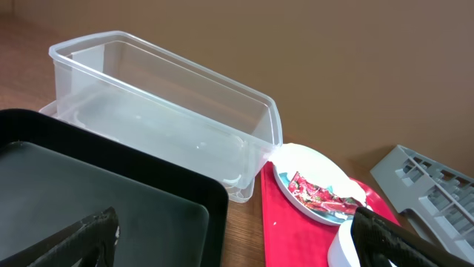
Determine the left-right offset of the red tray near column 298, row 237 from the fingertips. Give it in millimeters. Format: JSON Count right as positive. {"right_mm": 88}
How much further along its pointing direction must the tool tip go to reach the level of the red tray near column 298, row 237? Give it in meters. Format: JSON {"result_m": 0.172}
